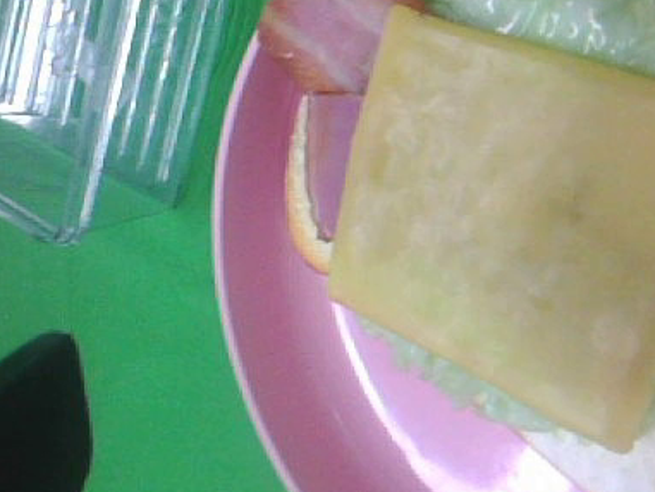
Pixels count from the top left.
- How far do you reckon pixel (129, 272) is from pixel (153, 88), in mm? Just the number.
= 69
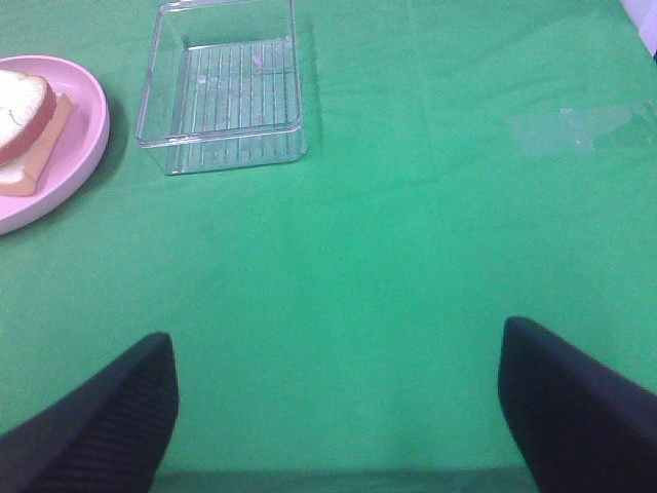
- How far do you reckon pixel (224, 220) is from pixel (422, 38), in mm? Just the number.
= 269
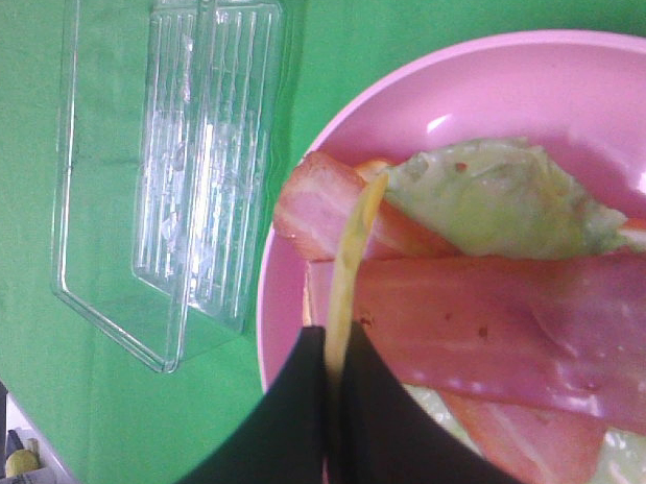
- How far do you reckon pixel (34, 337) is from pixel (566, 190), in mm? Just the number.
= 489
